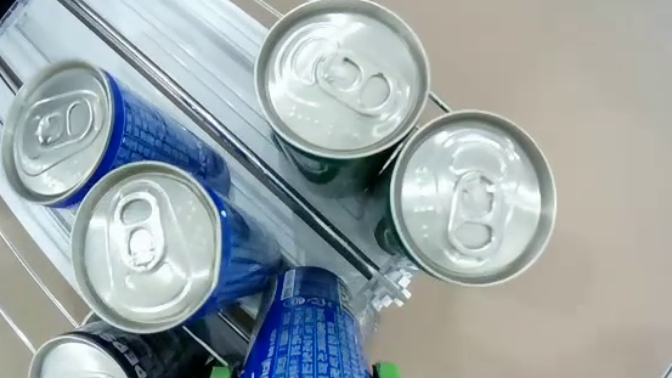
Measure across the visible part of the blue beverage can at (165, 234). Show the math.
Actual size: about 4.8 cm
Edges: (138, 163), (197, 316)
Apparent size = sqrt((197 - 138)^2 + (316 - 163)^2) = 164 px
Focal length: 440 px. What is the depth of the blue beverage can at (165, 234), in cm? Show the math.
Depth = focal length * actual size / apparent size = 440 * 4.8 / 164 = 12.9 cm
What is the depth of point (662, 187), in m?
0.25
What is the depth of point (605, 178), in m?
0.26
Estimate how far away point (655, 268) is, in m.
0.26
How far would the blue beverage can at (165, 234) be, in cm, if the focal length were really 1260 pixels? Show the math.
Depth = focal length * actual size / apparent size = 1260 * 4.8 / 164 = 36.9 cm
